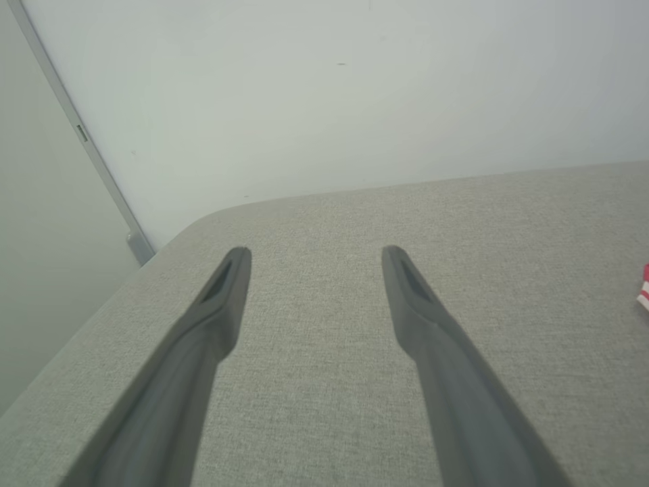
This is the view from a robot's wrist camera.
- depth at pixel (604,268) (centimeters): 25
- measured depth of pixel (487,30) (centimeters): 50
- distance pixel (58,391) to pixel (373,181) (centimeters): 58
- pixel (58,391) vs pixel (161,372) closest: pixel (161,372)
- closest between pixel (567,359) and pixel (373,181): pixel (567,359)
